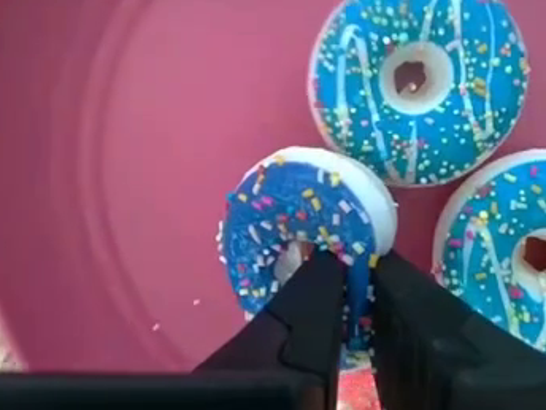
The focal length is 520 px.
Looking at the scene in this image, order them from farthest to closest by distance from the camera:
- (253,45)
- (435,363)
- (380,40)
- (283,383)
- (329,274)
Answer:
1. (253,45)
2. (380,40)
3. (329,274)
4. (435,363)
5. (283,383)

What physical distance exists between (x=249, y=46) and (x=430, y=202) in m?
0.060

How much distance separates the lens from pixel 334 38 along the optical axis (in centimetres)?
11.1

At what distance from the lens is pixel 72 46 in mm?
132

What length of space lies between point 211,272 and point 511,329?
0.252ft

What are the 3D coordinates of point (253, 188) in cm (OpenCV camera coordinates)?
(-0.4, -0.4, 11.0)

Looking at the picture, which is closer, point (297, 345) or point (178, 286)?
point (297, 345)

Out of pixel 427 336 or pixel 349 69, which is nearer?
pixel 427 336

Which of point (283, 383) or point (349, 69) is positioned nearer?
point (283, 383)

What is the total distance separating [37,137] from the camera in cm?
13.5

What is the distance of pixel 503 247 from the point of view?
0.367ft

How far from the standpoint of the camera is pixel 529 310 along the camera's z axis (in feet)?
0.371

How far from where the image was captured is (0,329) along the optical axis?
0.132m

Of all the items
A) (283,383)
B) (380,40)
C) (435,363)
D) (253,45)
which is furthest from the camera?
(253,45)

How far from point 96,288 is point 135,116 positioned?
48mm

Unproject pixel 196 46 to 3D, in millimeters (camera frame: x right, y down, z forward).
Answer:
(-19, -41, 132)

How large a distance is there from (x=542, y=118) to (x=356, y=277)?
5.9 cm

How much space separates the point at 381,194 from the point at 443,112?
0.027 m

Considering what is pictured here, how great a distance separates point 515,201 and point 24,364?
0.124 m

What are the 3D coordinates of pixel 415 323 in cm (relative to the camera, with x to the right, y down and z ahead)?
(2.0, 1.7, 7.1)

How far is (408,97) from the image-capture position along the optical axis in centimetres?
11.3

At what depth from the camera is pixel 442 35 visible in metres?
0.107

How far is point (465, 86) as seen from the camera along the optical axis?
107 mm
